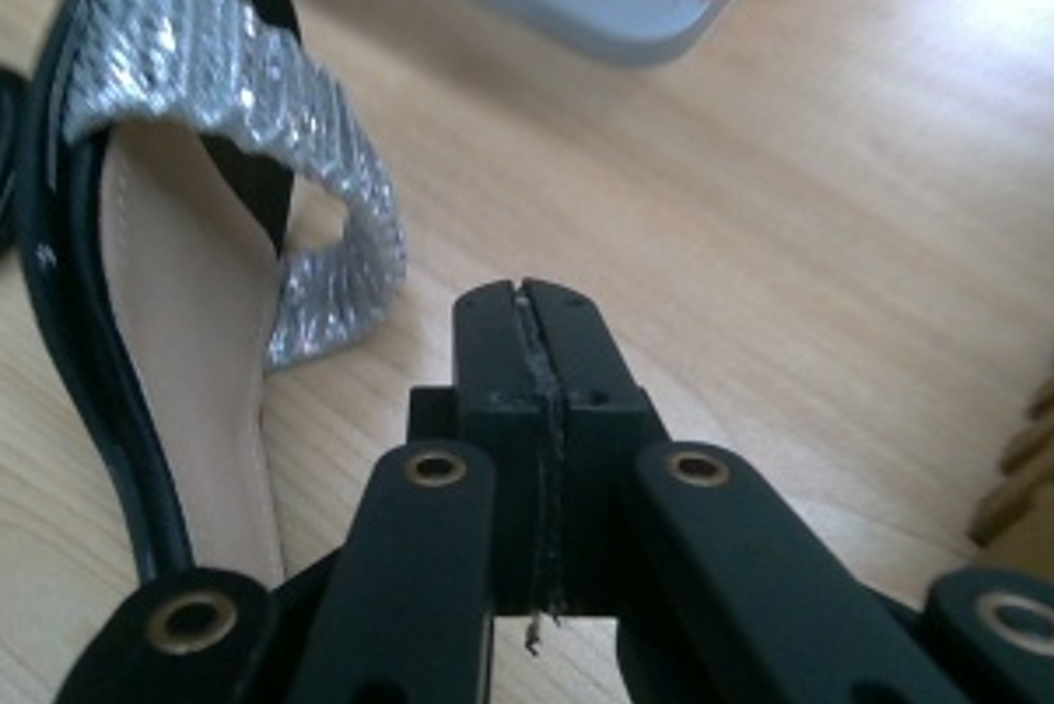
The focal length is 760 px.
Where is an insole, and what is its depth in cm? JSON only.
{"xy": [183, 243], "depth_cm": 15.3}
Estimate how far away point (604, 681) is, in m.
0.165
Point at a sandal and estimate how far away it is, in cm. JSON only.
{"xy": [183, 106], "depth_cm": 12.1}
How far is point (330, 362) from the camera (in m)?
0.201
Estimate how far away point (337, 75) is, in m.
0.244
